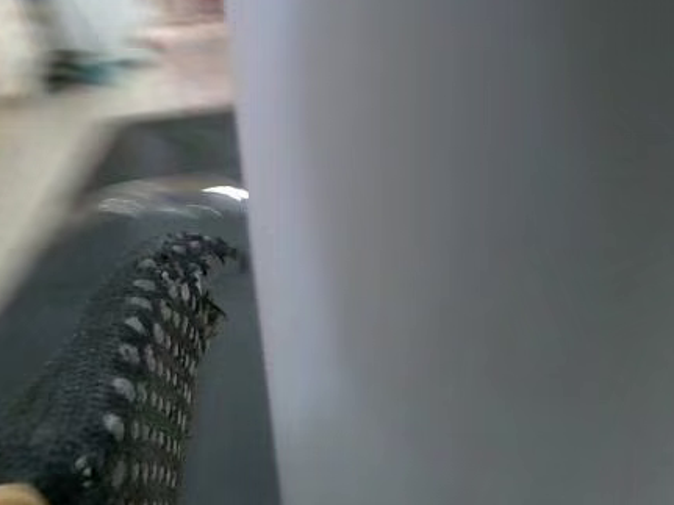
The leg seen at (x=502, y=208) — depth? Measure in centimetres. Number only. 4.8
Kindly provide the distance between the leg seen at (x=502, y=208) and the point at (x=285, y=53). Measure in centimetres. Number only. 2.0
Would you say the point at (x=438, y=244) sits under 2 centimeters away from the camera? No
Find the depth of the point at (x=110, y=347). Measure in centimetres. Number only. 6.9
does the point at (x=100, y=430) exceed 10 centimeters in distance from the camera No
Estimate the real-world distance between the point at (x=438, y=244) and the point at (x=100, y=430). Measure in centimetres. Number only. 3.9
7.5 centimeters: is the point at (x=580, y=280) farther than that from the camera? No
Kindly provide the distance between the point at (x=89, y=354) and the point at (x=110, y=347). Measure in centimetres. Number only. 0.2
